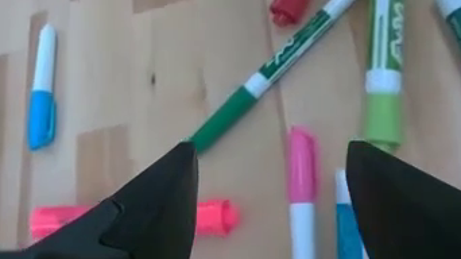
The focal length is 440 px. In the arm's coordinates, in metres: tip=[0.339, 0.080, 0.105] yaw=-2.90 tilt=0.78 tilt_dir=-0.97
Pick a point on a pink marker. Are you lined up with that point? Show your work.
Pink marker: at (299, 200)
Where the gripper would land if lowered straight down: (332, 201)
Gap right in the image: about -0.014 m
Gap up in the image: about -0.001 m
Image right, in the arm's axes = (cos(yaw), sin(yaw)) = (cos(-2.90), sin(-2.90)) = (-0.971, -0.239)
Image up, in the arm's axes = (-sin(yaw), cos(yaw)) = (0.239, -0.971)
Move = gap right * image right + gap up * image up = -0.014 * (-0.971, -0.239) + (-0.001) * (0.239, -0.971) = (0.013, 0.004) m
New position = tip + move = (0.339, 0.080) + (0.013, 0.004) = (0.352, 0.084) m
Length of the move = sqrt(0.013^2 + 0.004^2) = 0.014 m
Lined up (within 0.02 m)? 0.014 < 0.02, so yes
